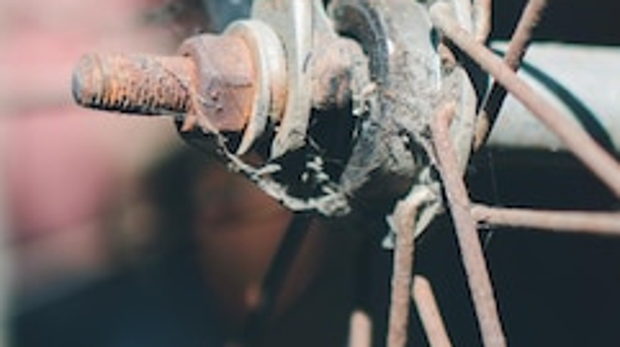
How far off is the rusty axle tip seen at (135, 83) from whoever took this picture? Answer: The depth is 35.9 cm.
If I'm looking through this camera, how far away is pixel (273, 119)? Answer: Roughly 36.7 cm.
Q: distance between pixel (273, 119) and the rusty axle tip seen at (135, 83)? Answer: They're about 2.5 cm apart.
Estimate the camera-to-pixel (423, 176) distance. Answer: I'd say 36.8 cm.
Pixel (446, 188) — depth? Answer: Roughly 35.8 cm from the viewpoint.
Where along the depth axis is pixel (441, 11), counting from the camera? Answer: About 36.6 cm.
